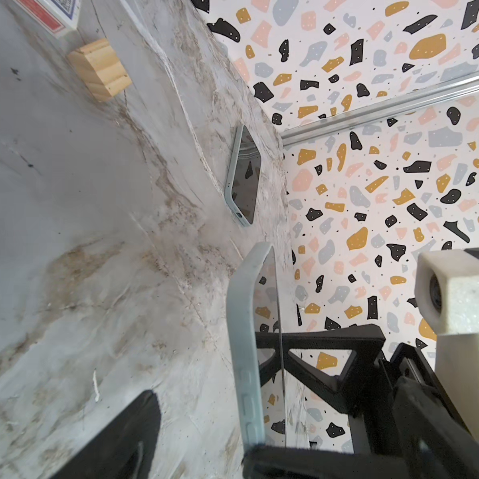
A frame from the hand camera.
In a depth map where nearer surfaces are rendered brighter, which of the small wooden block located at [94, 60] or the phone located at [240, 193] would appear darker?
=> the phone
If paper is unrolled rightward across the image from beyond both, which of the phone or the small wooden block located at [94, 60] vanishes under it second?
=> the phone
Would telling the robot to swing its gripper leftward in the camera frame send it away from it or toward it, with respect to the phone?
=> toward it
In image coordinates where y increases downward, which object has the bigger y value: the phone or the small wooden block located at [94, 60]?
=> the phone
